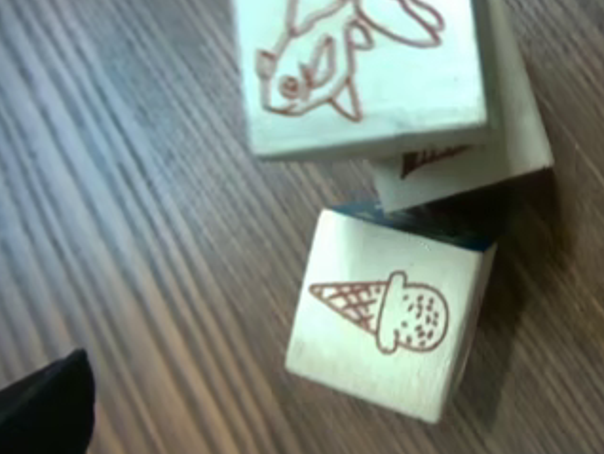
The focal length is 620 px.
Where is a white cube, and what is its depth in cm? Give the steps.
Pixel: (396, 282)
Endpoints: (302, 291), (472, 334)
Size in the image = sqrt((472 - 302)**2 + (334 - 291)**2) = 175 px
True size ~ 3.0 cm
Distance = focal length * true size / size in the image = 620 * 3.0 / 175 = 10.6 cm
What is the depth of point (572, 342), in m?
0.125
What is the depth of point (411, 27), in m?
0.072
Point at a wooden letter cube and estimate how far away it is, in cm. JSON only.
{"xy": [428, 175], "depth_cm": 10.2}
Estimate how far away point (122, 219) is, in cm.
15.5
